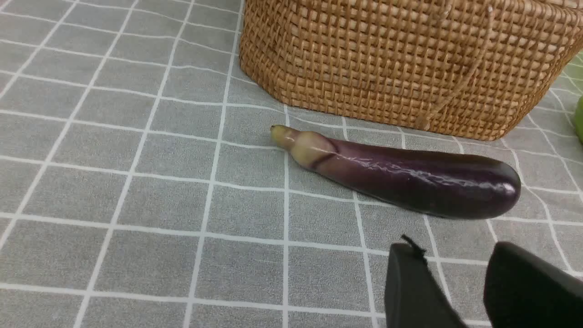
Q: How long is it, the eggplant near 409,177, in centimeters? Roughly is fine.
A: around 15 cm
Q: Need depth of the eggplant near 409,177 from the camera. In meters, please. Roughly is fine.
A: around 0.26 m
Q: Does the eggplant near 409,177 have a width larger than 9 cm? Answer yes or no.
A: no
